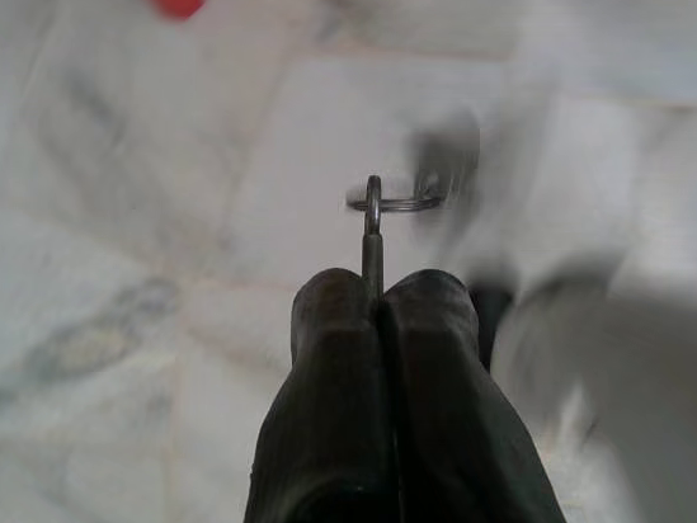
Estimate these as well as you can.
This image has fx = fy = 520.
What's the depth of the marble floor located at (84, 297) in this frame, in millimetres?
701 millimeters.
Find the distance between the point at (265, 269) and the camera. (Unit: millimetres)
661 millimeters.
Tell me how far into the scene the point at (180, 329) sits, measured from the camera. (Unit: millimetres)
685 millimeters.
Please tell me the depth of the point at (41, 366) as seen from the camera. (Unit: millimetres)
723 millimeters.
Calculate the distance from the marble floor located at (84, 297) to the point at (180, 329). (Unit: millimetres)
145 millimeters.
Can you tell how far the point at (667, 184) is from the camera, in millimetres?
592 millimeters.
